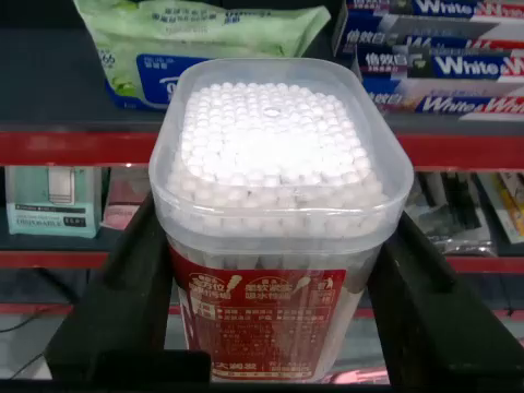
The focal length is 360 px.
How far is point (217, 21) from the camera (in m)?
0.275
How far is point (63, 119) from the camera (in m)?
0.358
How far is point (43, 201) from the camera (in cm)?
72.3
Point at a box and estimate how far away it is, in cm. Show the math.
Pixel: (468, 83)
Edges: (468, 119), (470, 49)
Size in pixels = √((470 - 468)² + (119 - 49)²) = 70 px
Physical size ≈ 6.7 cm
Distance from the camera = focal length × physical size / size in pixels = 360 × 6.7 / 70 = 34.5 cm
